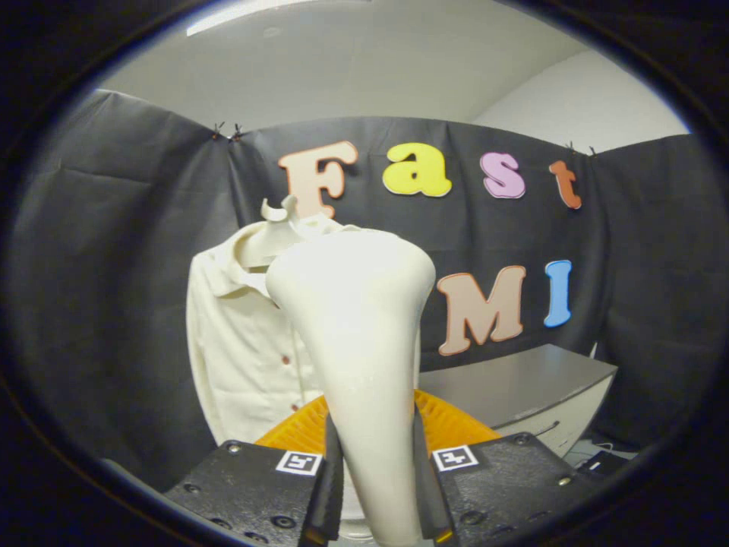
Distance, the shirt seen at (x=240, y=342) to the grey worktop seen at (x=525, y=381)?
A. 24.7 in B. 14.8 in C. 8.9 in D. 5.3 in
A
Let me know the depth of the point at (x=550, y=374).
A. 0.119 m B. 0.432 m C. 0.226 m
B
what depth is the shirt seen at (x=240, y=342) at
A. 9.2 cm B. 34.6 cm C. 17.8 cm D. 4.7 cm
B
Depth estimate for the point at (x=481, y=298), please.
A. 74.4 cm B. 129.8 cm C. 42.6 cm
A
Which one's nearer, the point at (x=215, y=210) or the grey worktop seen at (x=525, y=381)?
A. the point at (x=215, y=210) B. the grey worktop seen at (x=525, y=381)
B
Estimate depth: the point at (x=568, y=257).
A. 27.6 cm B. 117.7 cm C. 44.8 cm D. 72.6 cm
D
